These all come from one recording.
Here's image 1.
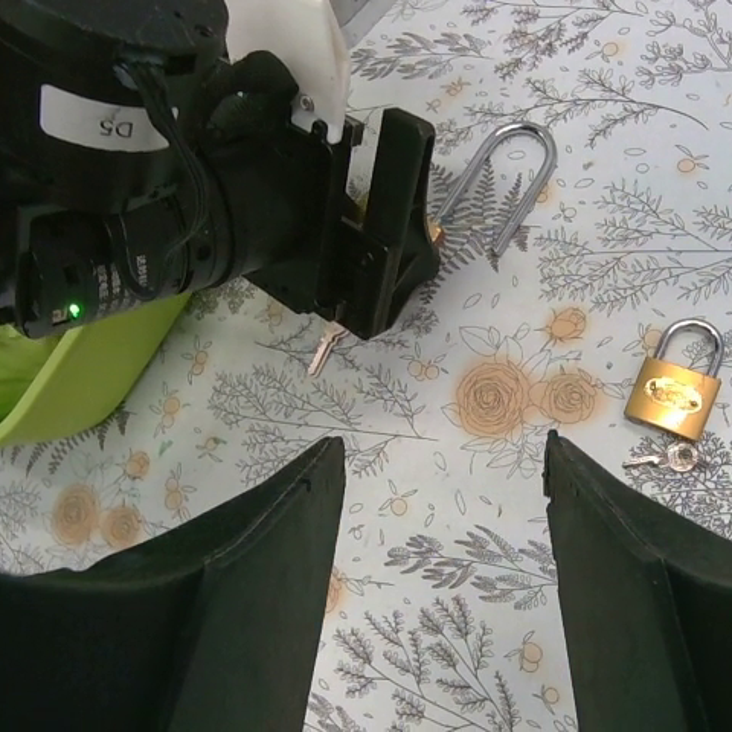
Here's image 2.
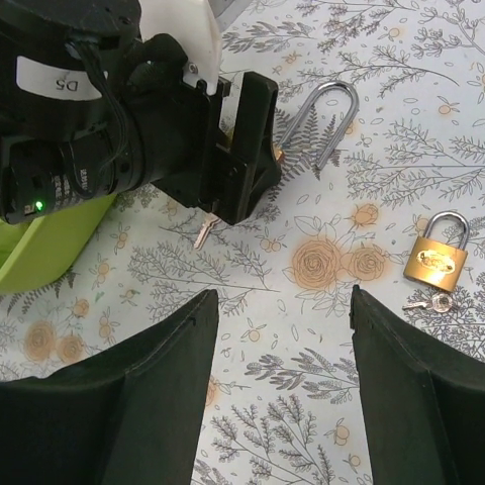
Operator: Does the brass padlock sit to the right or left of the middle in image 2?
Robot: right
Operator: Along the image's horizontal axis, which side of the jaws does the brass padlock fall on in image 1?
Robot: right
